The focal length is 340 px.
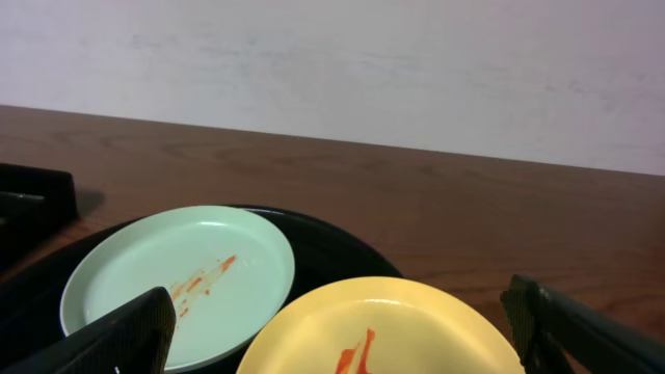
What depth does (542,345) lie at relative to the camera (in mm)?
81

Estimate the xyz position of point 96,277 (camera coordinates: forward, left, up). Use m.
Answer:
(0.289, 0.202, -0.080)

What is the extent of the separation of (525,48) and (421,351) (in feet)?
1.64

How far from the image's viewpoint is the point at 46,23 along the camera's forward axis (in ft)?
1.87

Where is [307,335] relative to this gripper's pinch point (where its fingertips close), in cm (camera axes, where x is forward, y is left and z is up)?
(16.3, 1.7, -8.0)

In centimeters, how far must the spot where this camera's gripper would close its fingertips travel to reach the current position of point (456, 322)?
20.5

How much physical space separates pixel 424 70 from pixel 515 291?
527mm

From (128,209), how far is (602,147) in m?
0.76

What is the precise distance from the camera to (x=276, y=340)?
0.814 ft

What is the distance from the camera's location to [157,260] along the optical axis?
321 mm

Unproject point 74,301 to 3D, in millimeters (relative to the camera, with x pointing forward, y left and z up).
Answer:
(264, 202, -92)

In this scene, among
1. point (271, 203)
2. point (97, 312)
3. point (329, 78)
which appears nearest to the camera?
point (97, 312)

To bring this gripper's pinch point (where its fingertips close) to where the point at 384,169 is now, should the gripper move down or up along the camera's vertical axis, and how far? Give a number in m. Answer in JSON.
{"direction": "up", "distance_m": 0.061}

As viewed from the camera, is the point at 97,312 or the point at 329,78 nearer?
the point at 97,312

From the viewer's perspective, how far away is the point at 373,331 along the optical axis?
266 millimetres

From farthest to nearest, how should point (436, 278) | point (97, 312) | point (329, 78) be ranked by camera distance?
point (329, 78) > point (436, 278) > point (97, 312)

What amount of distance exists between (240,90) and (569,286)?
55.1cm

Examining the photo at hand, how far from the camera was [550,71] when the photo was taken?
541 millimetres

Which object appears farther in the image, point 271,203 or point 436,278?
point 271,203

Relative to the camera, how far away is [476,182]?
53.9 centimetres

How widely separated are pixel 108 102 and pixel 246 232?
1.546ft

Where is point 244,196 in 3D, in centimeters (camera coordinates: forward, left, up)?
(45.0, 11.3, -1.5)

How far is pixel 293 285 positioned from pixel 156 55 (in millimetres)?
491

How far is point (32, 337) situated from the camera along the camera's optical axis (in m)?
0.25

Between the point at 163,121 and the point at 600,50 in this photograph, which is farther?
the point at 163,121

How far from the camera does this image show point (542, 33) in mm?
516

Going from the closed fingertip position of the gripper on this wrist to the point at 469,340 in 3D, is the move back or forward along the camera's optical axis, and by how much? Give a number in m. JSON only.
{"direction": "forward", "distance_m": 0.156}
